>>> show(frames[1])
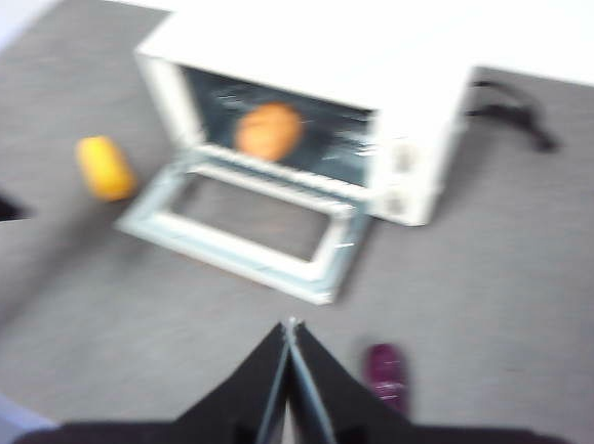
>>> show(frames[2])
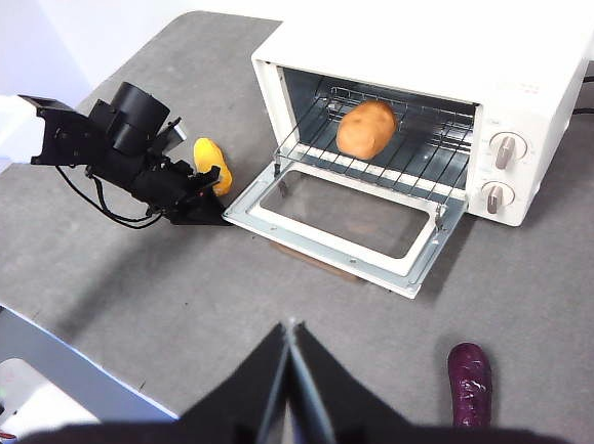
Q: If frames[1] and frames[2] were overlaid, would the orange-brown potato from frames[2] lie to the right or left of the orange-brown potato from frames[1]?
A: right
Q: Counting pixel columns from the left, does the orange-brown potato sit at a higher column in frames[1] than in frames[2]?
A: no
